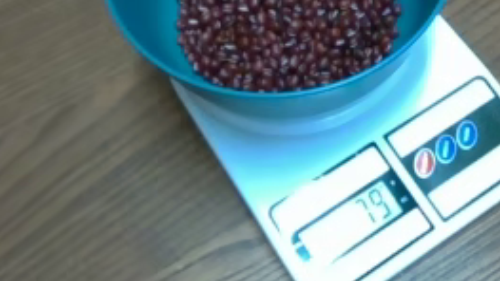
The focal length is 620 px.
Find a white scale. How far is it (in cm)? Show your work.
Location: (367, 179)
Edges: (248, 203), (476, 57)
Size in the image = √((476 - 248)² + (203 - 57)²) = 271 px
Real size ≈ 15.1 cm
Depth = focal length · real size / size in the image = 620 · 15.1 / 271 = 34.5 cm
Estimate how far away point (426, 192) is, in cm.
32.7
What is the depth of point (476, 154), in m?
0.335
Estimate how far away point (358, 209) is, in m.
0.322
